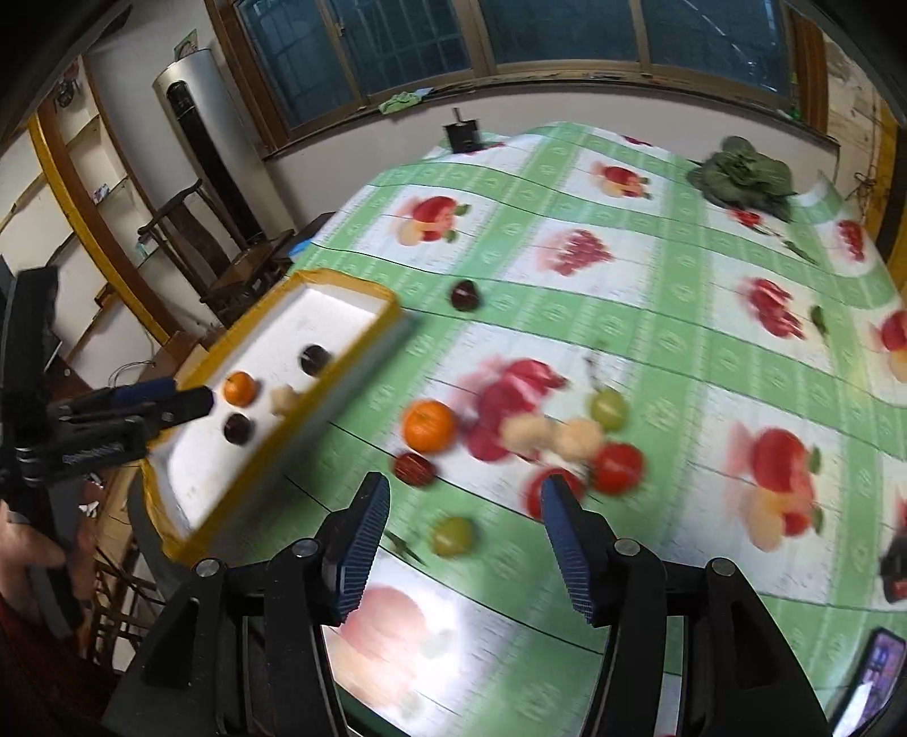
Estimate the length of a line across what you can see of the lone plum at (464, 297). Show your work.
True size ≈ 3.1 cm
Opposite edges: (457, 281), (472, 312)
Size in pixels = √((472 − 457)² + (312 − 281)²) = 34 px
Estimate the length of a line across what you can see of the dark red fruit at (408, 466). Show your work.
True size ≈ 2.9 cm
Opposite edges: (394, 458), (433, 482)
Size in pixels = √((433 − 394)² + (482 − 458)²) = 46 px
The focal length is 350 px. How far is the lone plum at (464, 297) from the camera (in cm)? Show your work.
Depth = focal length × true size / size in pixels = 350 × 3.1 / 34 = 31.9 cm
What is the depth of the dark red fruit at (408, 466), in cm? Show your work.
Depth = focal length × true size / size in pixels = 350 × 2.9 / 46 = 22.1 cm
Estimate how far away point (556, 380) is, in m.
0.246
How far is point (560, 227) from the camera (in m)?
0.366
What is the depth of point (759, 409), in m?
0.187
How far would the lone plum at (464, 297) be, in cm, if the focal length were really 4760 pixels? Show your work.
Depth = focal length × true size / size in pixels = 4760 × 3.1 / 34 = 434.0 cm
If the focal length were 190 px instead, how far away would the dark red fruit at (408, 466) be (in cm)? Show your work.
Depth = focal length × true size / size in pixels = 190 × 2.9 / 46 = 12.0 cm
